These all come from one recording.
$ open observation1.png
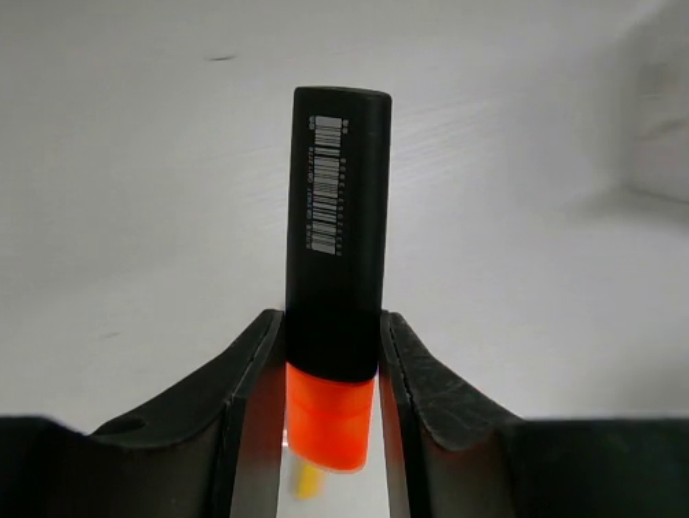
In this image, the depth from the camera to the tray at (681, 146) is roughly 352 millimeters.
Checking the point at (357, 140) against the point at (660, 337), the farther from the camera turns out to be the point at (660, 337).
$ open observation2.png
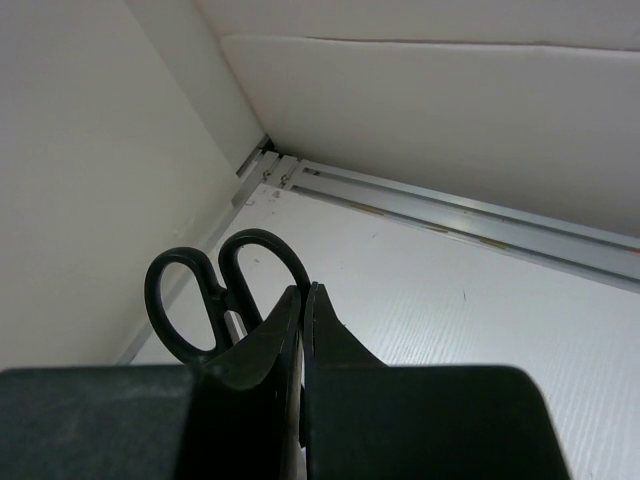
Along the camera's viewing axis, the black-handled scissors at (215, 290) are 150 millimeters out.
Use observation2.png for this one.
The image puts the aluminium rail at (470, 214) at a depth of 395 millimeters.
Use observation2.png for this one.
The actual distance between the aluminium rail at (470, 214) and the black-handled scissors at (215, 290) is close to 312 millimeters.
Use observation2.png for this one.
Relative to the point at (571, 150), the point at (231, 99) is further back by 136 millimeters.
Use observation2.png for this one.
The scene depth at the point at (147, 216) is 402 millimeters.
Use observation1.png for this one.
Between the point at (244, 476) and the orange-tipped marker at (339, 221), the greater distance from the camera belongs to the orange-tipped marker at (339, 221).
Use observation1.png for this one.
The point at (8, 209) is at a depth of 325 millimeters.
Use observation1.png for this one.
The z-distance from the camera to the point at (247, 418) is 83 millimeters.
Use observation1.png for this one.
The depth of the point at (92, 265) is 328 millimeters.
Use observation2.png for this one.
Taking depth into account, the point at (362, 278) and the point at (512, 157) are 174 millimeters apart.
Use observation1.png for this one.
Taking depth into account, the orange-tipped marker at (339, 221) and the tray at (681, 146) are 331 millimeters apart.
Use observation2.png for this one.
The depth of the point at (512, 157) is 352 millimeters.
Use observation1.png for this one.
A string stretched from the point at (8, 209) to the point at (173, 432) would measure 317 millimeters.
